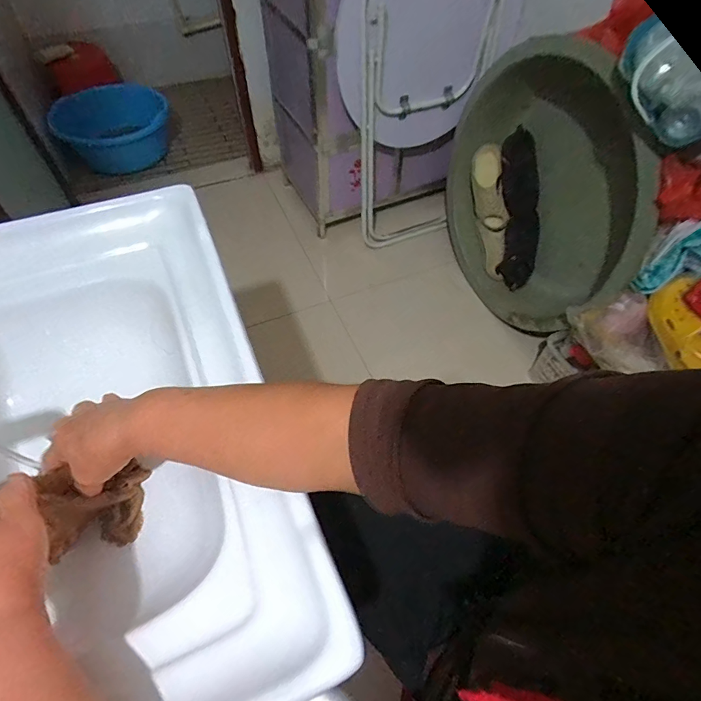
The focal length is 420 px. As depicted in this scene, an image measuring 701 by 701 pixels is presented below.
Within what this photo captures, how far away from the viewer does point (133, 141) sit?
1959 millimetres

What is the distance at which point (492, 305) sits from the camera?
1.407 meters

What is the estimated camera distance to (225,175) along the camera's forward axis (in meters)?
1.957

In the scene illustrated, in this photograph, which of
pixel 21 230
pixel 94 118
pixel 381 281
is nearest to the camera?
pixel 21 230

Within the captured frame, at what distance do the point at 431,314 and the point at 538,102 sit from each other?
74.5 cm

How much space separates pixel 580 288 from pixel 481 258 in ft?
1.097

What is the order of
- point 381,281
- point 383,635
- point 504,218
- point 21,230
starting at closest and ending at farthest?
point 383,635 → point 21,230 → point 504,218 → point 381,281

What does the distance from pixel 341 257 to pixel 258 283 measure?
0.346 meters

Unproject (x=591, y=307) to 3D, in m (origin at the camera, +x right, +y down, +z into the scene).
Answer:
(0.571, -0.102, 1.000)

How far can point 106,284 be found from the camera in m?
0.566

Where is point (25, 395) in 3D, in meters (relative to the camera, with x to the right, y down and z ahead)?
(-0.426, 0.059, 0.552)

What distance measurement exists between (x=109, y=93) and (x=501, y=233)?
1787 millimetres

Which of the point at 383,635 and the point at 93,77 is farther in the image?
the point at 93,77

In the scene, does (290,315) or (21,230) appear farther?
(290,315)

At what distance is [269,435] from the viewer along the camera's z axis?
348 mm

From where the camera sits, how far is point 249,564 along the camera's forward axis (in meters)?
0.380

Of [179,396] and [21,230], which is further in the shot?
[21,230]

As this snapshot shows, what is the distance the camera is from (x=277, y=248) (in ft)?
5.377

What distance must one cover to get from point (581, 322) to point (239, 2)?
148.8 centimetres

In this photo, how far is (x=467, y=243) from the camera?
4.886 feet

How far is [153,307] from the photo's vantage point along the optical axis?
1.888 feet

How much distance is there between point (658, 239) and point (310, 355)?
1.005 m

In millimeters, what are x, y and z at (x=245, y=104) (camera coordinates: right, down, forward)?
(-428, -998, 1709)
